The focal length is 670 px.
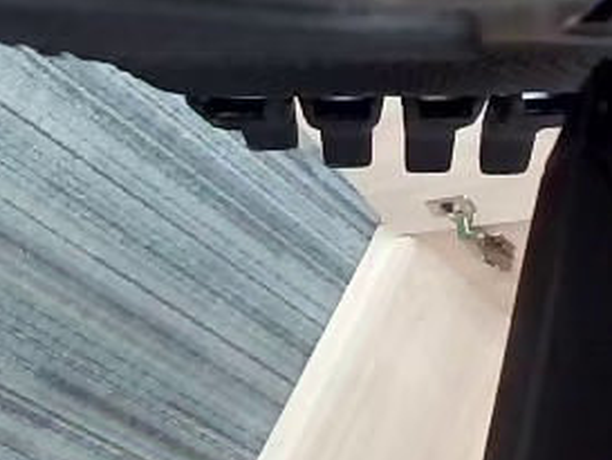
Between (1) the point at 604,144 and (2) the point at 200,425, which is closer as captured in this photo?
(1) the point at 604,144

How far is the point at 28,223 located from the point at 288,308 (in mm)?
257

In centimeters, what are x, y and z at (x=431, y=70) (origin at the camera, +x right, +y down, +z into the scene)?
(1.4, -1.8, 7.5)

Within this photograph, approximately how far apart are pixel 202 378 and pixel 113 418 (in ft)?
0.27

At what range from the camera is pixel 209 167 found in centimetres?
68.6

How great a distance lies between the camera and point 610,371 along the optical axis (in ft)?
0.15

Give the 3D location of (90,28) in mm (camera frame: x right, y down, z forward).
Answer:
(-18, -17, 59)

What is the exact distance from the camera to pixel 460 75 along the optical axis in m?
0.08

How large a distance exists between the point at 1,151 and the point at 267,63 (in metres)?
0.58

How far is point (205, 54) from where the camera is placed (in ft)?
0.21

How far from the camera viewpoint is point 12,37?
66 mm

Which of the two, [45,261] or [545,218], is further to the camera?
[45,261]

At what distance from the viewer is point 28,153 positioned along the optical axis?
61.0 cm

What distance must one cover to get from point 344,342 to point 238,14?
67.6 centimetres

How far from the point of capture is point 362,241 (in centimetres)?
76.9

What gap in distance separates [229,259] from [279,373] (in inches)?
5.08

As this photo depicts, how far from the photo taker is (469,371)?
2.339ft

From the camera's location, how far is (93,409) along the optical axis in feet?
2.05

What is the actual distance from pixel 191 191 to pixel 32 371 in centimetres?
20.2

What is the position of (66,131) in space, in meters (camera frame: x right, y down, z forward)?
(-0.208, -0.087, 0.625)
